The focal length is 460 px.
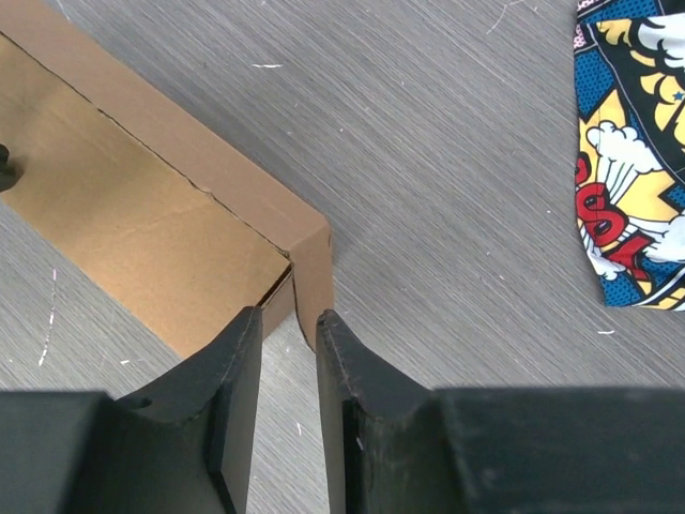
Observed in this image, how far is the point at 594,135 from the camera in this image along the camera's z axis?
1.256 ft

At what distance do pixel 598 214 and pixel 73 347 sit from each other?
0.434 metres

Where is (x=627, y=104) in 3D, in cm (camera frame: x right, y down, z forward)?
(22.2, -12.0, 38.7)

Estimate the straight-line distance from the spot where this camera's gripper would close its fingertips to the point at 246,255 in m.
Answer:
0.053

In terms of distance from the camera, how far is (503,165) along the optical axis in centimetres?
38.4

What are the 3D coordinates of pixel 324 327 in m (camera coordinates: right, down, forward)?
(-0.005, 0.019, 0.124)

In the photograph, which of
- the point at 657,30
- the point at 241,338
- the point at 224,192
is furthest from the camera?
the point at 657,30

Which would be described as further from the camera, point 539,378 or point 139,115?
point 539,378

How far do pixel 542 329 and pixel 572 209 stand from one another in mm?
97

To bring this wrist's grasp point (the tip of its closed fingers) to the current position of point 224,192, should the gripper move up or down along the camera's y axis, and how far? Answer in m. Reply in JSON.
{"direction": "up", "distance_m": 0.045}

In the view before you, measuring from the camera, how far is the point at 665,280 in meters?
0.361

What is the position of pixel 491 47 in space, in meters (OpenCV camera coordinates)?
(0.120, -0.170, 0.391)

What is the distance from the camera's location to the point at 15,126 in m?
0.191

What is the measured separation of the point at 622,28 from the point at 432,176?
0.177 metres

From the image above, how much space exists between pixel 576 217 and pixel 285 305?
270 millimetres

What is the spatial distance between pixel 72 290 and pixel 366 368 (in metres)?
0.353

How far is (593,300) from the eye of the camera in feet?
1.240

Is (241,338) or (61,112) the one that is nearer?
(241,338)

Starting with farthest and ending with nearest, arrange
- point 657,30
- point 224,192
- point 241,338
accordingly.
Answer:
point 657,30 → point 224,192 → point 241,338

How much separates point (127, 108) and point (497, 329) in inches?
12.03

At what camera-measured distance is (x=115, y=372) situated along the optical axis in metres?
0.358

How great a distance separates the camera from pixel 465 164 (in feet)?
1.257

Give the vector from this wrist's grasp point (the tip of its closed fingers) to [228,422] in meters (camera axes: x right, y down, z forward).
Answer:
(0.000, 0.008, -0.073)

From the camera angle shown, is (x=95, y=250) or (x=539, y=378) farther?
(x=539, y=378)

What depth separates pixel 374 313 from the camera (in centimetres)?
37.1

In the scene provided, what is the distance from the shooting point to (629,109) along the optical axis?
1.269ft

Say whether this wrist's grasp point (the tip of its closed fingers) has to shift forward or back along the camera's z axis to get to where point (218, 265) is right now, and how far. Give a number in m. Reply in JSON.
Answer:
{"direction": "forward", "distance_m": 0.042}
